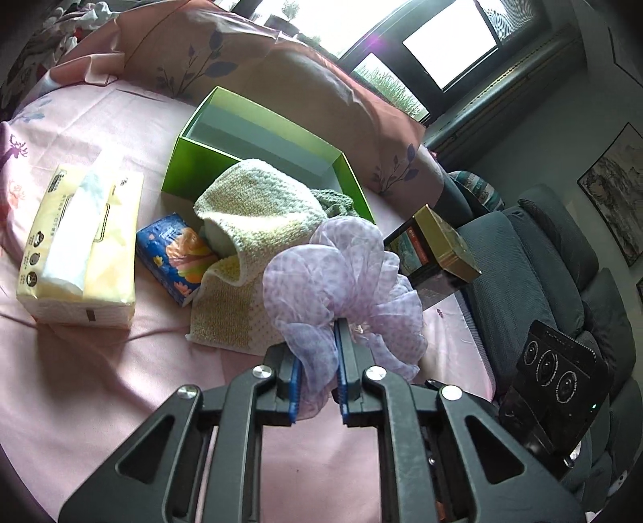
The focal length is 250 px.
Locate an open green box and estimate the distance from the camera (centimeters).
(193, 169), 21 cm
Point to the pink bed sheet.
(121, 362)
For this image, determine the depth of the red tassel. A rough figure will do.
I'd need a view that shows the red tassel, and this one doesn't.
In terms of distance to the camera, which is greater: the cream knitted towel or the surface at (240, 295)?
The surface at (240, 295) is deeper.
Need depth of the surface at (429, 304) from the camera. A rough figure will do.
Looks like 37 cm.
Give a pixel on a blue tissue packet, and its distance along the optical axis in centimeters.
(173, 258), 17 cm
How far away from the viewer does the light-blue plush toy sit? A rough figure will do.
I can't see the light-blue plush toy here.
